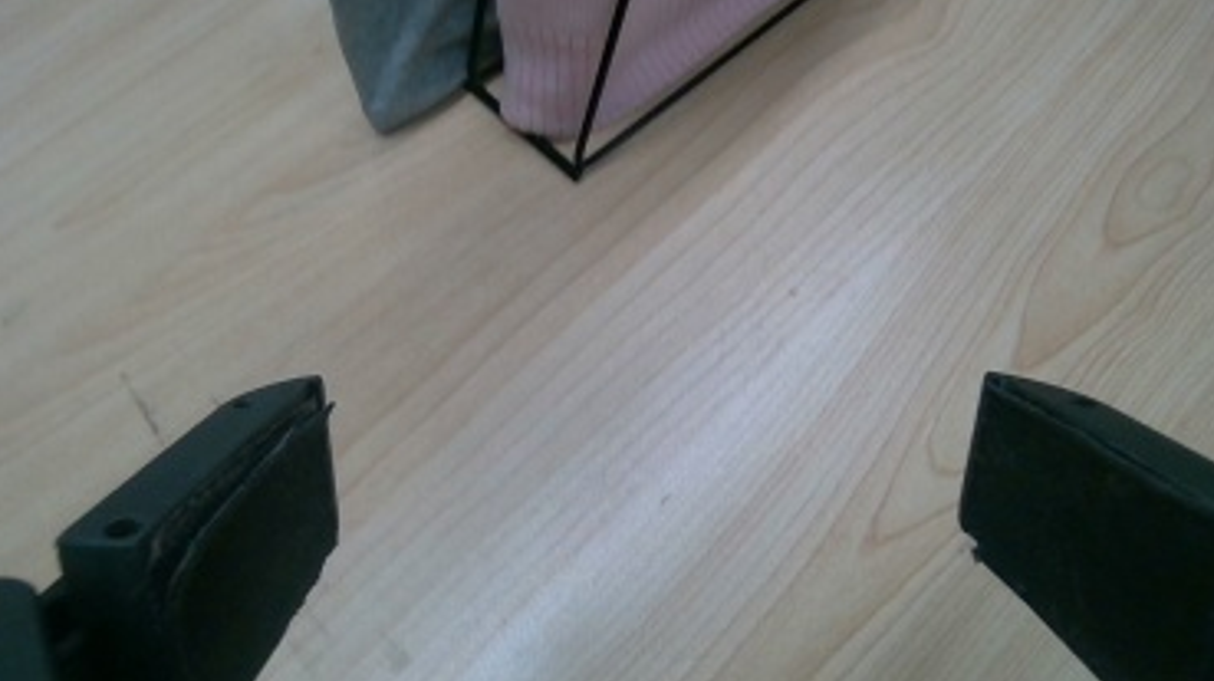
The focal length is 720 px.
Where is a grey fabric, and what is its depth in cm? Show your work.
Location: (403, 11)
Edge pixels: (343, 50), (465, 50)
Size in the image = 465 - 343 = 122 px
Real size: about 4.4 cm
Distance from the camera = focal length * real size / size in the image = 720 * 4.4 / 122 = 26.0 cm
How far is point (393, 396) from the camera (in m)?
0.229
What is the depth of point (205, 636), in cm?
6.5
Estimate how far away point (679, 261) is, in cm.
23.9
